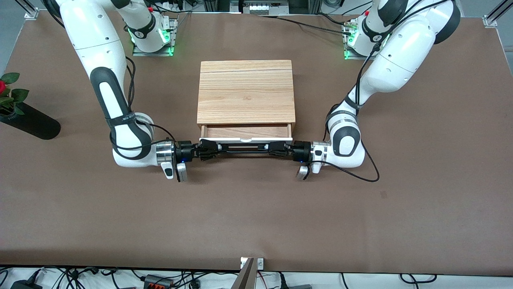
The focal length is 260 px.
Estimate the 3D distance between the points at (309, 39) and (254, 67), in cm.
46.3
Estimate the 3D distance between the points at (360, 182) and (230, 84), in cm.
65.0
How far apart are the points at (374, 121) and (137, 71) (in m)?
1.113
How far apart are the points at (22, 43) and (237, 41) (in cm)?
107.0
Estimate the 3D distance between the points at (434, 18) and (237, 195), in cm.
84.3
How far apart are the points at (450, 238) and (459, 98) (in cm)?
62.9
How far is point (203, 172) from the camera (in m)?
1.077
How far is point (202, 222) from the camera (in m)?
1.016
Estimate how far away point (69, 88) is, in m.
1.212
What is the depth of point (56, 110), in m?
1.172
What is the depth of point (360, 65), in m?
1.241
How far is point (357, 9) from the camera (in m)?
2.285
